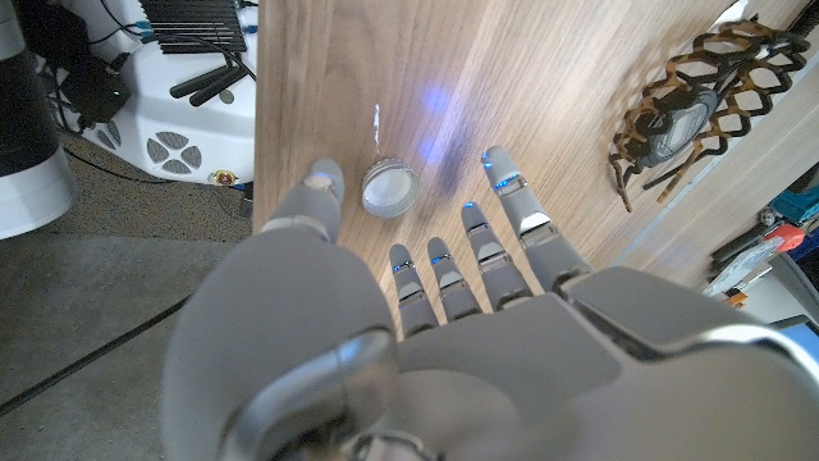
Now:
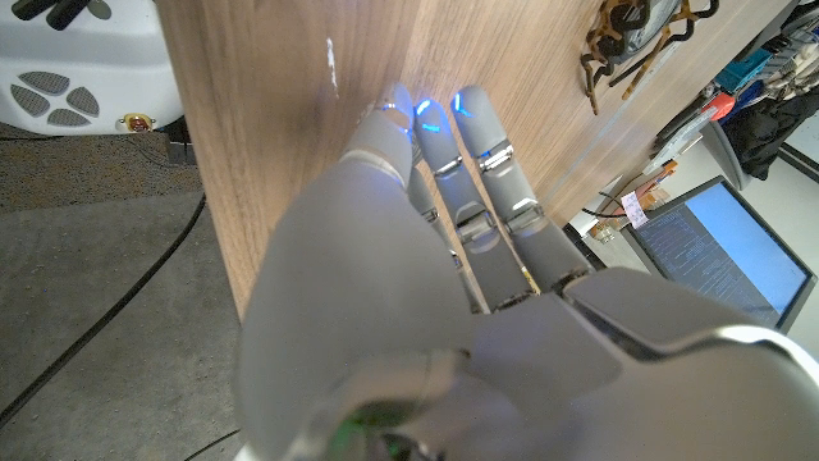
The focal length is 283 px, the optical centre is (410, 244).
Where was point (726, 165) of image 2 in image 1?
[807, 302]
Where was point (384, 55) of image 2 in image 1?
[421, 125]
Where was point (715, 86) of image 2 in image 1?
[776, 215]
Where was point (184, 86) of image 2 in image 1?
[260, 124]
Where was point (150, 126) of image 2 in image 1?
[233, 181]
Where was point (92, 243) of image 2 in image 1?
[155, 272]
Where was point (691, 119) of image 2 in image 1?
[753, 246]
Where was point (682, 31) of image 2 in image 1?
[716, 146]
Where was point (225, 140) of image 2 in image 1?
[280, 170]
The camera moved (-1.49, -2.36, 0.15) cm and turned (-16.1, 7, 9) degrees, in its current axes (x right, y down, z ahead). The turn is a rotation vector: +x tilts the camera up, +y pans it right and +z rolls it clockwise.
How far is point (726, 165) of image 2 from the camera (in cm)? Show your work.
Match in image 1: (807, 302)
Lens distortion: small
Corrected for the turn = (807, 302) rotated by (16.1, -7, -9) degrees = (721, 167)
Parallax in x = 721 - 726 = -5 px, too small to triangulate
Depth by eye ≈ 117.7 cm
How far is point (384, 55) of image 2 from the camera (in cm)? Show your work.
Match in image 1: (421, 125)
Lens distortion: small, but non-square pixels can throw off triangulation
Depth by eye ≈ 15.5 cm
